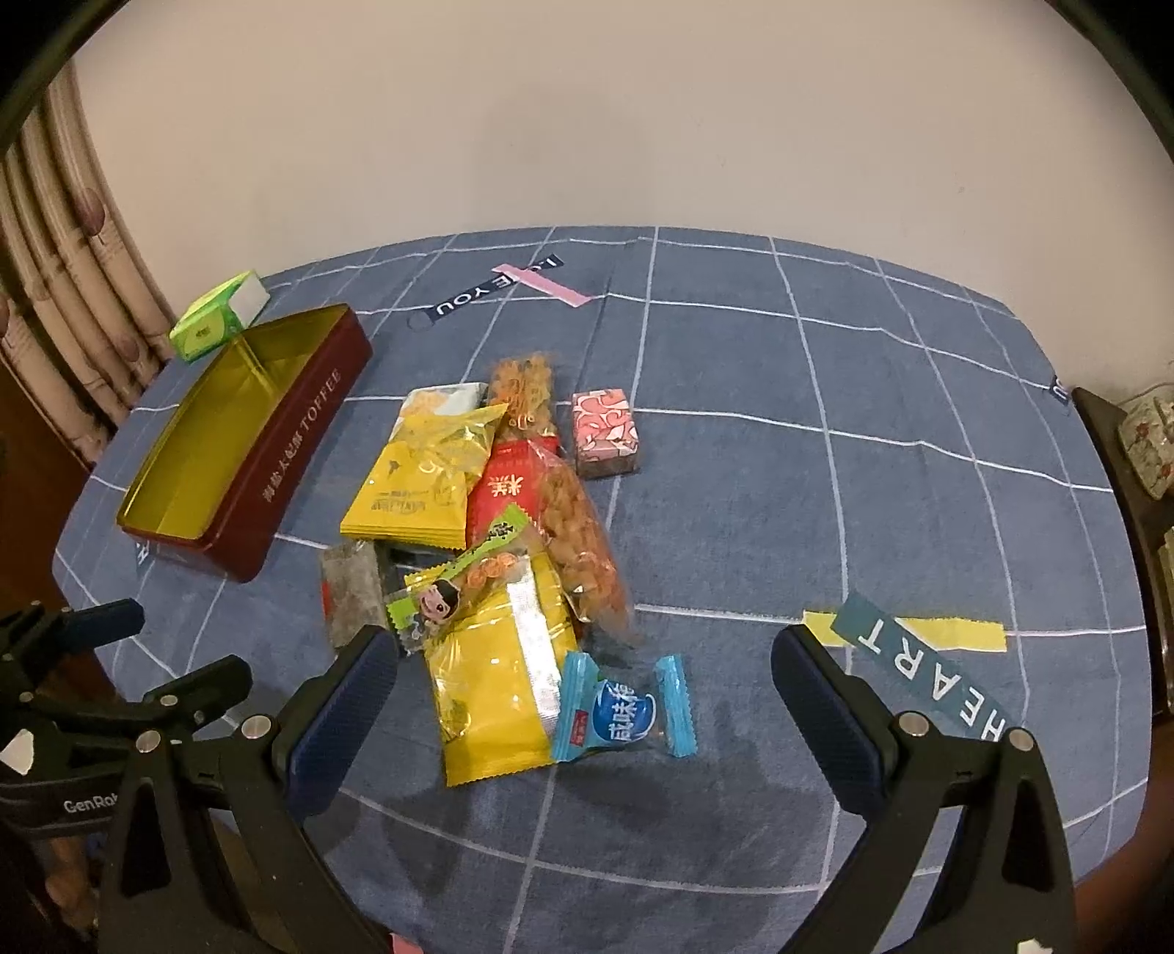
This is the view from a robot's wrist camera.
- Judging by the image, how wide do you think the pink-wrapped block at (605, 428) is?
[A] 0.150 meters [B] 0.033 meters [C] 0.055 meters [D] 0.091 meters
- B
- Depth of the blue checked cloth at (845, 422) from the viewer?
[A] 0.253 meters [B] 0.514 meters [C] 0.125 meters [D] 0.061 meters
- A
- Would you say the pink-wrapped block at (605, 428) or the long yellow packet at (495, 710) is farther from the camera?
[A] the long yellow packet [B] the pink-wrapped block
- B
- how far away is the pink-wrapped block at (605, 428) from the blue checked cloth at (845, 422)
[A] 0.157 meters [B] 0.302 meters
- A
